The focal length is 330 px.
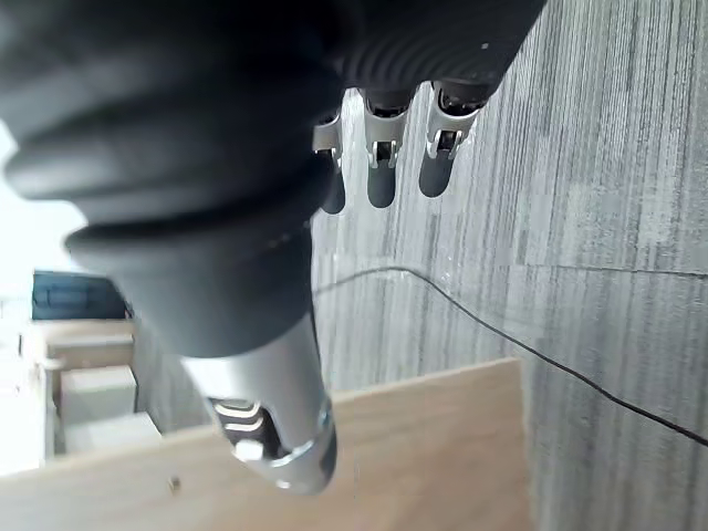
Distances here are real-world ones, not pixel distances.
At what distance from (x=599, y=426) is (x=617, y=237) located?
1.027 ft

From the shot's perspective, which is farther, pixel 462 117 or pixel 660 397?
pixel 660 397

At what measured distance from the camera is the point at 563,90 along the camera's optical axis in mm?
632

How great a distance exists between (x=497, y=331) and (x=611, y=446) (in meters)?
0.25

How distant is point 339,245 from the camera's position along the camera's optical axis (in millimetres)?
1107

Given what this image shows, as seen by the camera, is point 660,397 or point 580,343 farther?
point 580,343

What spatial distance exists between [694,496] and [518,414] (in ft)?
0.80

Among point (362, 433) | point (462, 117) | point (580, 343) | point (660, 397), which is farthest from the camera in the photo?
point (580, 343)

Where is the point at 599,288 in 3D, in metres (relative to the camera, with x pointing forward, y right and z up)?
(0.566, 0.430, -0.017)

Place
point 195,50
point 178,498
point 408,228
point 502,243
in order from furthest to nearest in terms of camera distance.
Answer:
point 408,228 > point 502,243 > point 178,498 > point 195,50

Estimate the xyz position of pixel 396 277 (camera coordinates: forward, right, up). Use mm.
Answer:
(910, 142, 3)

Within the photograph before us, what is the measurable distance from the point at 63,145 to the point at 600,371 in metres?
0.71

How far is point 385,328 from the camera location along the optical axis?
0.92 meters

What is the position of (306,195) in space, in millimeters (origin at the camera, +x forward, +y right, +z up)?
(61, -7, 15)

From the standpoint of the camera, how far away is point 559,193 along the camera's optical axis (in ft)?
2.05

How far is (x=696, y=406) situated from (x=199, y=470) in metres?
0.65

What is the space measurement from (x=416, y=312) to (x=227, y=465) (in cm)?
65.1

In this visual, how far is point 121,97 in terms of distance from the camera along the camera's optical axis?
4.4cm

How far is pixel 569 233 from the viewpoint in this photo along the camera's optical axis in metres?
0.61

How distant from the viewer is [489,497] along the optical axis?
1.614ft

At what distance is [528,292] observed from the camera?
65.2 centimetres

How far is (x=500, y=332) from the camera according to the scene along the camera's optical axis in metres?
0.69

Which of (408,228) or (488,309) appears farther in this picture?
(408,228)
